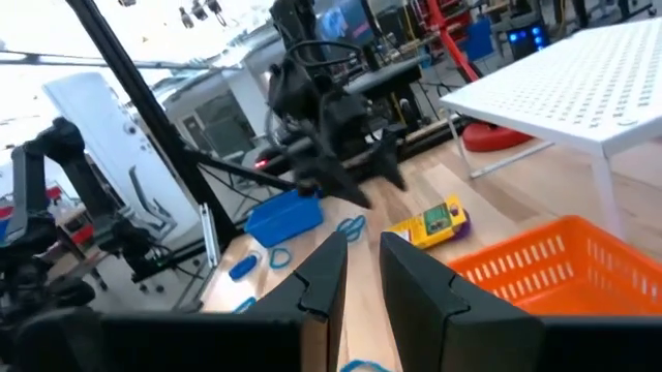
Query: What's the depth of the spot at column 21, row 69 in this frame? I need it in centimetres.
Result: That's 326.1 centimetres.
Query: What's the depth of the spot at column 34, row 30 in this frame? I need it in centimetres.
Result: That's 329.4 centimetres.
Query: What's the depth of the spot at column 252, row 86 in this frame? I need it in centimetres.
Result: That's 419.4 centimetres.
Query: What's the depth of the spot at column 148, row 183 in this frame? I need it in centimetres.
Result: That's 352.5 centimetres.
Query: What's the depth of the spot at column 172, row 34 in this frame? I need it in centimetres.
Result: That's 386.3 centimetres.
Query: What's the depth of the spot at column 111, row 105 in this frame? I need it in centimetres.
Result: That's 339.1 centimetres.
